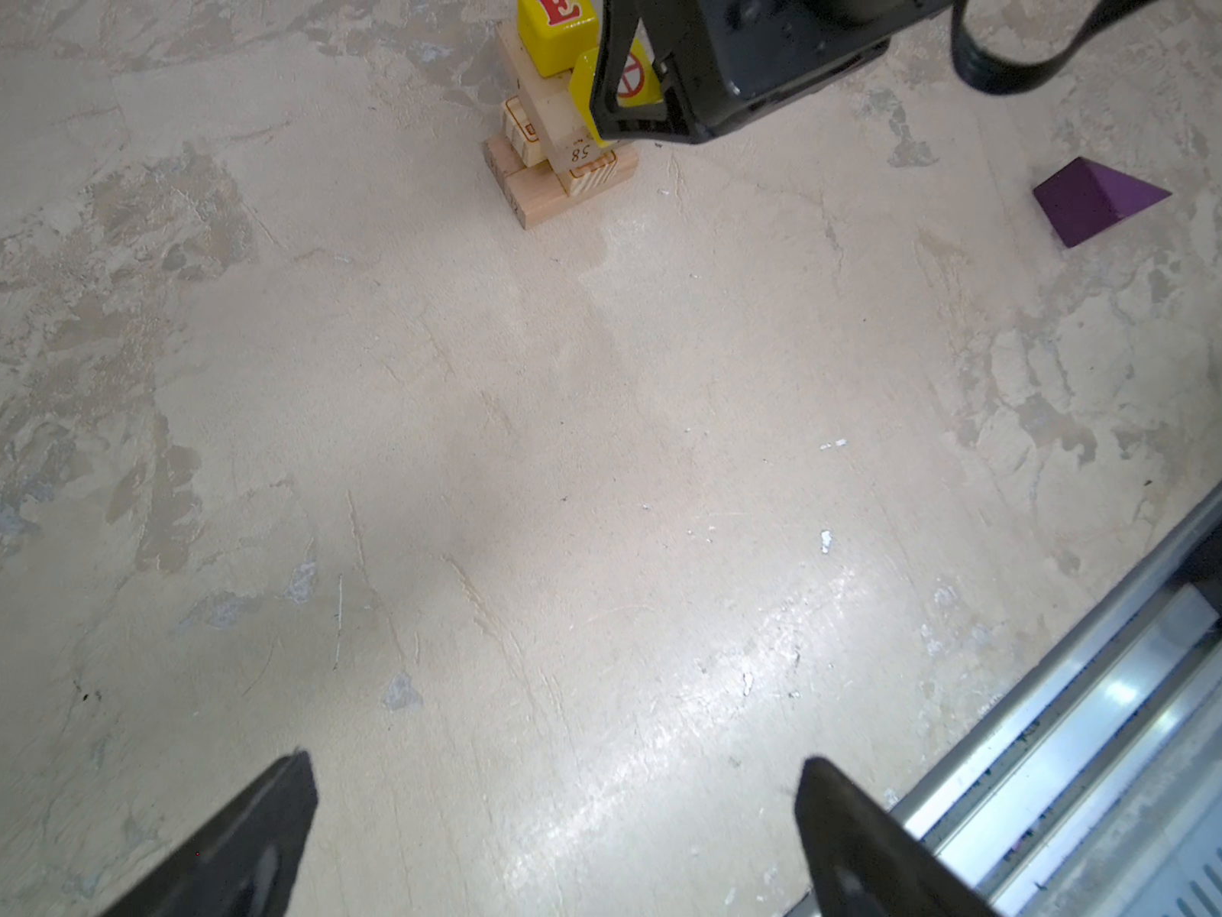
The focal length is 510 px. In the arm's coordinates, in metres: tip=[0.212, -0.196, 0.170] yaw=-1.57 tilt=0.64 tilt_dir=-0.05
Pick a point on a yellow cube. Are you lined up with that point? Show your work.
Yellow cube: pixel (566, 33)
Where the gripper would land, going straight down: (536, 611)
Offset right in the image ≈ 0.011 m
Offset up in the image ≈ 0.243 m
Image right, in the arm's axes = (cos(yaw), sin(yaw)) = (cos(-1.57), sin(-1.57)) = (0.001, -1.000)
Image up, in the arm's axes = (-sin(yaw), cos(yaw)) = (1.000, 0.001)
Move = offset right × image right + offset up × image up = 0.011 × (0.001, -1.000) + 0.243 × (1.000, 0.001) = (0.243, -0.011) m
New position = tip + move = (0.212, -0.196) + (0.243, -0.011) = (0.455, -0.207) m
Distance to move = √(0.243² + (-0.011)²) = 0.243 m
Lined up (within 0.02 m)? 0.243 ≥ 0.02, so no
